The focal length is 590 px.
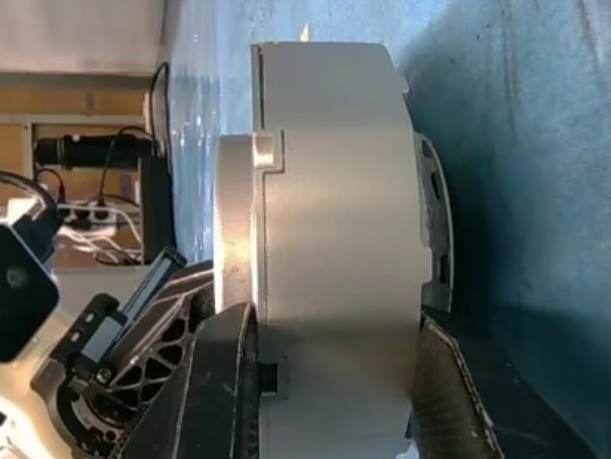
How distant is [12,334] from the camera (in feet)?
0.67

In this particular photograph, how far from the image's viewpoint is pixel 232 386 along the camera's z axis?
7.1 centimetres

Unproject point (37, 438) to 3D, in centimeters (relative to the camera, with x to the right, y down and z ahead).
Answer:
(-9.7, 7.6, 20.2)

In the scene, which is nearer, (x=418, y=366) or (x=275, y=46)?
(x=418, y=366)

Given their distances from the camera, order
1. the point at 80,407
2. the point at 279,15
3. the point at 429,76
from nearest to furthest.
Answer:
the point at 429,76 < the point at 80,407 < the point at 279,15

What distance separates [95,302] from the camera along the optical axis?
0.691 feet

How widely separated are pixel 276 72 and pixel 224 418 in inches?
2.53

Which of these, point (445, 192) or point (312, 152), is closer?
point (312, 152)

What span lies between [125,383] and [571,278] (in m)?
0.15

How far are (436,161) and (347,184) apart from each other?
0.03m

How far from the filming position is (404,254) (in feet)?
0.29

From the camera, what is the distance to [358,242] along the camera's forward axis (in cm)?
8.8

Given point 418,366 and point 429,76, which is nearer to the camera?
point 418,366

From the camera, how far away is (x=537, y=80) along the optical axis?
0.325 feet

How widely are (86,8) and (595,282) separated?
109.1cm

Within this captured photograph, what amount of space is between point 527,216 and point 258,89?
5.0cm

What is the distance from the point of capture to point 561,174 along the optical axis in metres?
0.09

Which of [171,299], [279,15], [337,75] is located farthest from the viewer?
[279,15]

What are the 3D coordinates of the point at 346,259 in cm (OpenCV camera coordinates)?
(0.6, 0.5, 8.8)

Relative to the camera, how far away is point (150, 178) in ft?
2.94

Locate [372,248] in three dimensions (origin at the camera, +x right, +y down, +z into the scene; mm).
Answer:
(10, 3, 88)

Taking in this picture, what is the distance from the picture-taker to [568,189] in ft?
0.30
